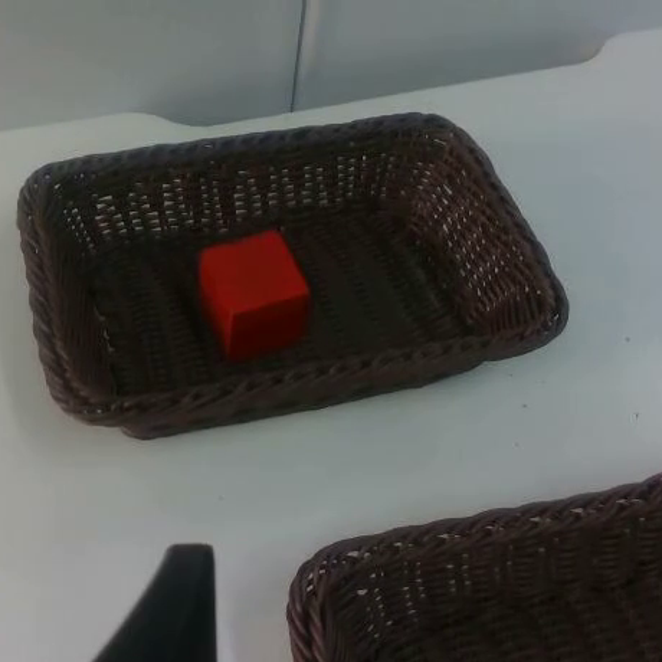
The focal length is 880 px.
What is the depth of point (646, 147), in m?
0.68
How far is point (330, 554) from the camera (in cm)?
11.1
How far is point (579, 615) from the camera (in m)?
0.45
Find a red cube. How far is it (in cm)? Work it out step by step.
Position in the image: (254, 287)
Edges: (238, 241), (272, 350)
Apparent span = √((272 - 238)² + (350 - 241)²) = 114 px
Actual span ≈ 6.7 cm
Distance from the camera = focal length · actual span / apparent span = 880 · 6.7 / 114 = 51.7 cm
